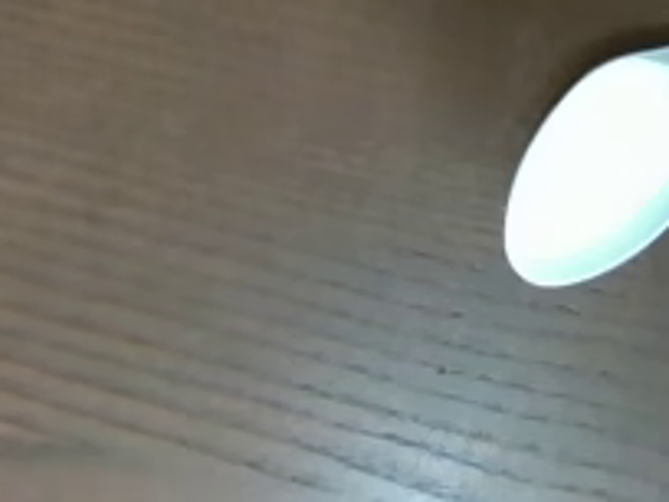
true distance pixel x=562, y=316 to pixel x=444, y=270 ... 3.0 cm
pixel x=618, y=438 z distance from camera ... 25.0 cm
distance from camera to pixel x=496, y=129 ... 25.0 cm
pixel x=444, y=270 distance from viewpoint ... 25.6 cm
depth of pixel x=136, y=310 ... 27.4 cm
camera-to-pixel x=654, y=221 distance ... 23.2 cm
